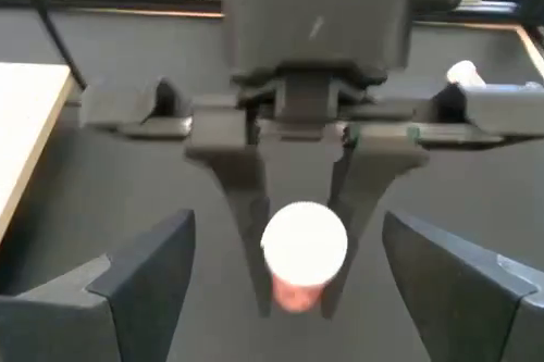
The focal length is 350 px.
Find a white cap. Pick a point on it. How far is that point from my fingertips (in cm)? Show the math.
Where the fingertips would meet: at (291, 231), depth: about 11.0 cm
White cap: at (305, 236), depth: about 11.4 cm
Forward = object depth - fingertip depth = 11.4 - 11.0 = 0.4 cm
Right of the fingertips: about 0.5 cm
Down from the fingertips: about 0.2 cm
Distance = sqrt(forward^2 + right^2 + down^2) = sqrt(0.4^2 + 0.5^2 + 0.2^2) = 0.7 cm
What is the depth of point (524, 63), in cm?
41.8
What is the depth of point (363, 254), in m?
0.28
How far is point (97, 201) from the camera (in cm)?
29.9
